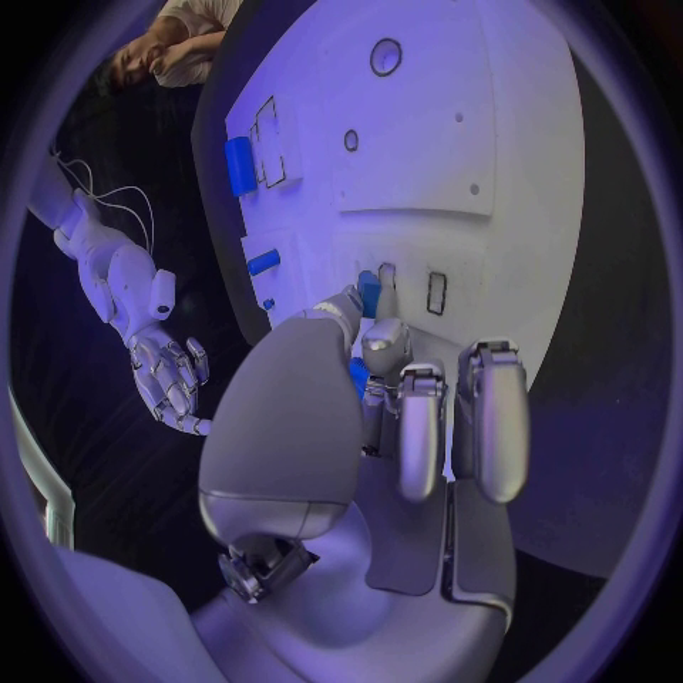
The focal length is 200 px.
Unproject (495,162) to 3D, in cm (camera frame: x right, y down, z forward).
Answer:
(7.8, -7.5, 6.6)

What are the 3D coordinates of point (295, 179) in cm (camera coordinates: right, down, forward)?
(-4.5, -11.8, 15.2)

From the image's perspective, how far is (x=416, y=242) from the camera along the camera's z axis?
11.4cm

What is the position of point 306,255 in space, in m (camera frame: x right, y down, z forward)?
(-0.040, -0.072, 0.194)

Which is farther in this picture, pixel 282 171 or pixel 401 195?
pixel 282 171

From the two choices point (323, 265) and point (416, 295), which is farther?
point (323, 265)

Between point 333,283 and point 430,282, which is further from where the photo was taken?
point 333,283

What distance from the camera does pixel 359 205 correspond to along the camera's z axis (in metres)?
0.127

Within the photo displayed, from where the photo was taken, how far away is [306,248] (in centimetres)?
19.0

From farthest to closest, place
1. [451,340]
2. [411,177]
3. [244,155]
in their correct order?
1. [244,155]
2. [451,340]
3. [411,177]

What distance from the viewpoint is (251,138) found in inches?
6.47

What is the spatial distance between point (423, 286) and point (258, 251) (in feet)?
0.692

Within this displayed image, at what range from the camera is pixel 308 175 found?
15.1cm

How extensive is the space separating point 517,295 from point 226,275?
50.1cm

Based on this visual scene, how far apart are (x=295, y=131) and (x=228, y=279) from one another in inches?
14.07

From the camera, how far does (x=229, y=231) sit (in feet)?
1.004

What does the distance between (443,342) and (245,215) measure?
0.946 feet

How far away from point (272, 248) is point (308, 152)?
0.099 m

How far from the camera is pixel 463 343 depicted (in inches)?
4.69

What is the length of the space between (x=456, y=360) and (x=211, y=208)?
0.494 metres

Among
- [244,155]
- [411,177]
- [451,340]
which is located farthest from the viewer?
[244,155]

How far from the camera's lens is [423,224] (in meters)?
0.110

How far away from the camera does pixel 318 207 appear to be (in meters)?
0.159
